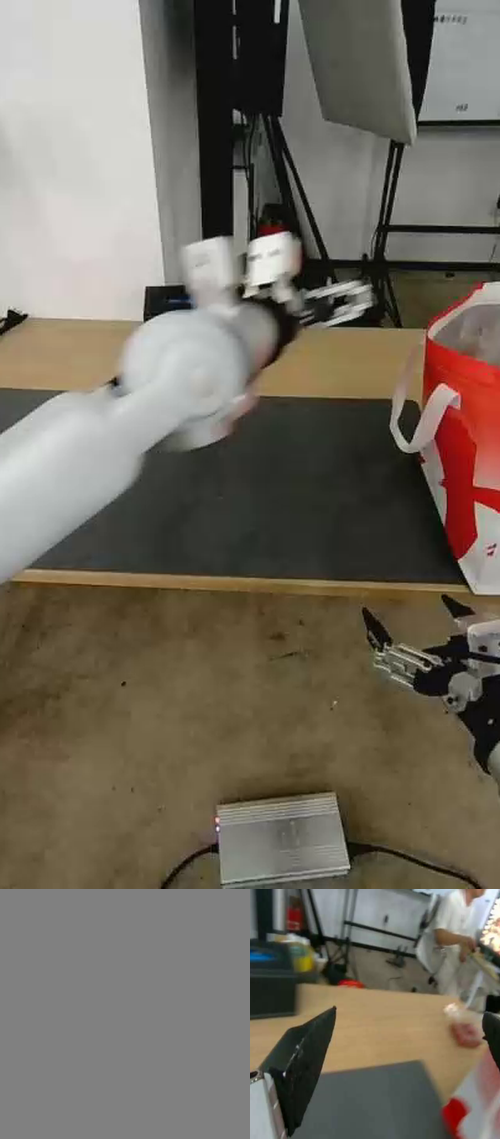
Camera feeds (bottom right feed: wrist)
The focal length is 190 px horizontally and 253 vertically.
Give the depth of the spot at pixel [276, 1015] relative to the camera. Measure in metres.

0.49

The spot at pixel [470, 1083] is how far from the spot at pixel [382, 933] (metres)?

2.81

How far does the camera sit from the spot at pixel [321, 956] (metres)?

2.17

